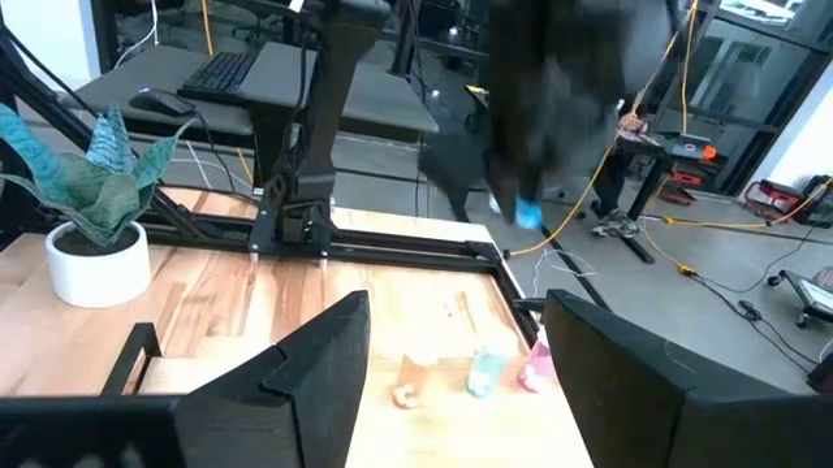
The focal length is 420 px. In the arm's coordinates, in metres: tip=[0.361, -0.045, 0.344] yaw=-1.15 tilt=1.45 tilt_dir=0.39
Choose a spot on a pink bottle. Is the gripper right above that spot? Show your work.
Pink bottle: at (536, 375)
Where the gripper would land: below the picture
Gap right in the picture: about 0.137 m
Gap up in the picture: about 0.182 m
Picture right, in the arm's axes = (cos(yaw), sin(yaw)) = (cos(-1.15), sin(-1.15)) = (0.408, -0.913)
Picture up, in the arm's axes = (-sin(yaw), cos(yaw)) = (0.913, 0.408)
Move = gap right * picture right + gap up * picture up = 0.137 * (0.408, -0.913) + 0.182 * (0.913, 0.408) = (0.222, -0.051) m
Goal = tip + move = (0.361, -0.045) + (0.222, -0.051) = (0.583, -0.096) m
Length of the move = sqrt(0.222^2 + (-0.051)^2) = 0.228 m
Lined up (within 0.02 m)? 0.228 >= 0.02, so no
